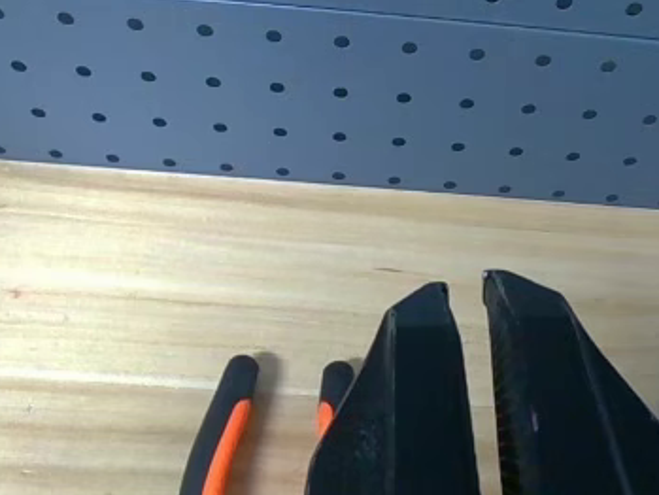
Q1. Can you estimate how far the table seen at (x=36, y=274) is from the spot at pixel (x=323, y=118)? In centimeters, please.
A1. Somewhere around 12.8 cm.

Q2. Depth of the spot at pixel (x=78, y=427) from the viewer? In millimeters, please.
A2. 266 mm or so.

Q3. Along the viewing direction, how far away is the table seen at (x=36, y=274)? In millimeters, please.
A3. I'd estimate 304 mm.

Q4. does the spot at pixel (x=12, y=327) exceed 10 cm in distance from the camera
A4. yes

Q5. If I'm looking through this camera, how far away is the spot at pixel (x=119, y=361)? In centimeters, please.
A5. Close to 28.2 cm.

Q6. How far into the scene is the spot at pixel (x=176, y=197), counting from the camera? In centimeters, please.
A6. It's roughly 33.0 cm from the lens.

